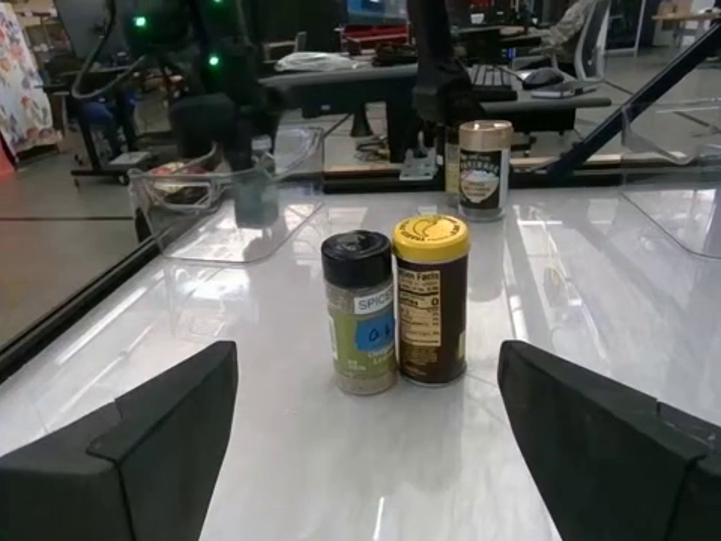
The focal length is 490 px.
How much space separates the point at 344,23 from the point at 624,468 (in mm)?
1186

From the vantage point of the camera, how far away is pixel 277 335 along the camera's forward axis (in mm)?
412

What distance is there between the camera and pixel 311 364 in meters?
0.37

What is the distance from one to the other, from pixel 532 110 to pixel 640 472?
107.6 cm

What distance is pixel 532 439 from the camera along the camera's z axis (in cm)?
9.4

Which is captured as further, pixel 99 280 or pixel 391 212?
pixel 391 212

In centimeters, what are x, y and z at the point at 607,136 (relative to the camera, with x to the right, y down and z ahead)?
(33.4, -18.3, 68.5)

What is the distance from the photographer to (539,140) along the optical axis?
106.7 cm

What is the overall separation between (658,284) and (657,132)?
1.162ft

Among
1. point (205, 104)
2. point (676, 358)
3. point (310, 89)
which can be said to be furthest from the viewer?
point (310, 89)

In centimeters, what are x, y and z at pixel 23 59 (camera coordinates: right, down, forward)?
(-332.2, -208.3, 453.3)

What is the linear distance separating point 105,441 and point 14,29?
5935 millimetres

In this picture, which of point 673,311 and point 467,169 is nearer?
point 673,311

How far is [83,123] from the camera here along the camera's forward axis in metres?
4.51

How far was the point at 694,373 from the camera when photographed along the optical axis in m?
0.34

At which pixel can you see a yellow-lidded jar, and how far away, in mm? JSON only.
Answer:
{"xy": [431, 301], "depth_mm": 312}

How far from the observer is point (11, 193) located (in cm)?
451.3

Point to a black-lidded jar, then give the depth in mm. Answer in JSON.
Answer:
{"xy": [358, 314], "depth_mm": 307}

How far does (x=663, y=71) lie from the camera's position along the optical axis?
25.64 inches
